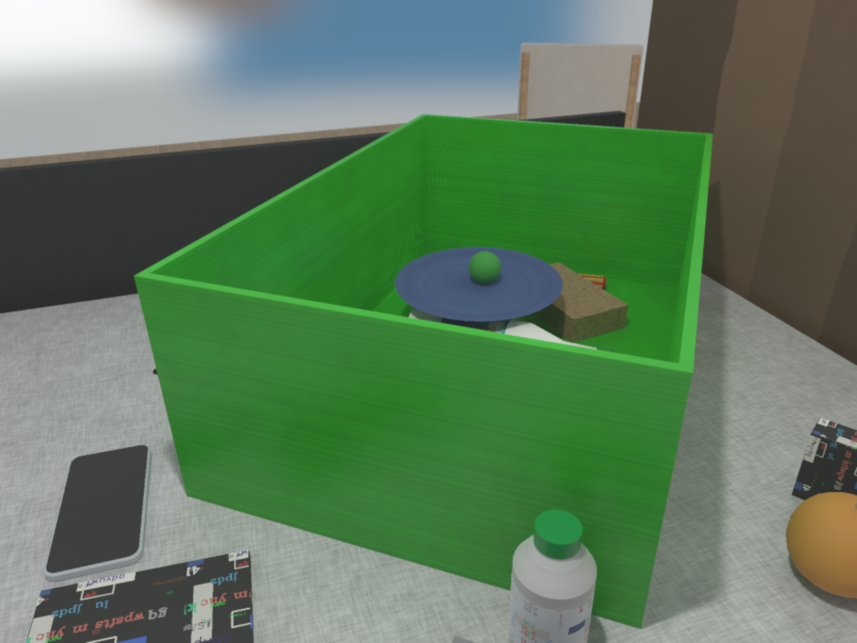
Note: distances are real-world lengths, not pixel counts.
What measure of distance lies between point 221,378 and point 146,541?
16.5cm

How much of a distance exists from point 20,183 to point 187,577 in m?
0.65

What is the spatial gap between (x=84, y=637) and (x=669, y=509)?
0.47 metres

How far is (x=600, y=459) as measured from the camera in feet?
1.45

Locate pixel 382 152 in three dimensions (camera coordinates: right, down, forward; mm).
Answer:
(-60, -216, 882)

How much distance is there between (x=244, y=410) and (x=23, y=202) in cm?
60.1

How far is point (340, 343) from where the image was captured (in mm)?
477

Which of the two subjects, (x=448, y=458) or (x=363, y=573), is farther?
(x=363, y=573)

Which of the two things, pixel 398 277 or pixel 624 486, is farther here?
pixel 398 277

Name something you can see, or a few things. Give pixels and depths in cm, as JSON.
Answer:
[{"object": "phone", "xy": [100, 513], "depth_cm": 59.6}, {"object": "bottle", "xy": [551, 583], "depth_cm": 43.0}]

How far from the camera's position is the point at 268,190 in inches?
40.46

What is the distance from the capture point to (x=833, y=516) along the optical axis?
1.644 feet

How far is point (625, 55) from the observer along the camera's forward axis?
2375mm

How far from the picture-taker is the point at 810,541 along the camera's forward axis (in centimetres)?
50.3

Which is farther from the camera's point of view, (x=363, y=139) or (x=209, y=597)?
(x=363, y=139)

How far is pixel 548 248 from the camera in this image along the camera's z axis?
102.7 centimetres

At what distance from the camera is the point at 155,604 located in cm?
51.1

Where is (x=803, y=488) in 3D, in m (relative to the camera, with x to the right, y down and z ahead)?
(0.330, 0.147, 0.606)
